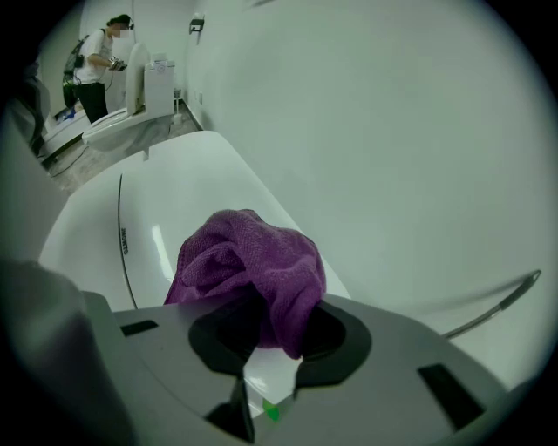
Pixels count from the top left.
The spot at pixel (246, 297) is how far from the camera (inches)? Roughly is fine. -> 3
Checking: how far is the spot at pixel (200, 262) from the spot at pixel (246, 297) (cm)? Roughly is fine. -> 4
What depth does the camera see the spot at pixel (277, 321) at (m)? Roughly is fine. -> 0.07
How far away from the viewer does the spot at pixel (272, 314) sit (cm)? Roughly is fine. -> 8
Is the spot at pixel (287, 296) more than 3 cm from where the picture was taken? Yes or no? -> Yes.
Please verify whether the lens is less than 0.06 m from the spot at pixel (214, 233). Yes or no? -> No.
